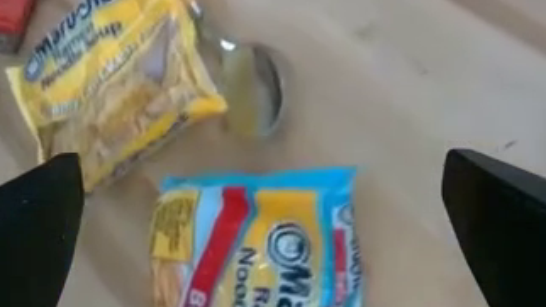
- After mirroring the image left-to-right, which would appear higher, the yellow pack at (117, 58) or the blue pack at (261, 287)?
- The yellow pack
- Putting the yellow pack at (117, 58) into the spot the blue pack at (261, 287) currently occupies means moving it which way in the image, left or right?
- Right
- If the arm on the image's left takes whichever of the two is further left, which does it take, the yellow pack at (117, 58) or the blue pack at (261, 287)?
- The yellow pack
